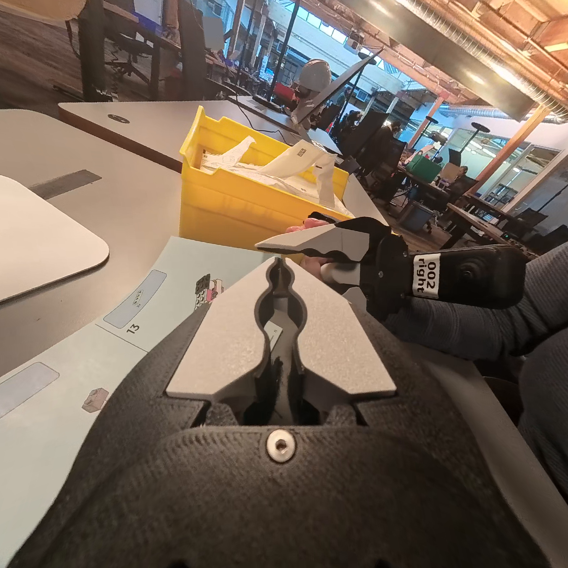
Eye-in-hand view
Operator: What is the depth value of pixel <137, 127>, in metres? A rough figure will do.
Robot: About 0.47 metres.
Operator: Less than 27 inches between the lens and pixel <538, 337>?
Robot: yep
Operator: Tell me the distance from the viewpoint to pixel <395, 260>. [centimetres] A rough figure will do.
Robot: Roughly 22 centimetres.
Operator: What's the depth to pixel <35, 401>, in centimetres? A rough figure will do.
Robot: Somewhere near 13 centimetres.
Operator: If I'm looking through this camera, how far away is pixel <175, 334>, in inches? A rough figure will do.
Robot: Approximately 3 inches.
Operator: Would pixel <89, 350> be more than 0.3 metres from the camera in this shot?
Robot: nope
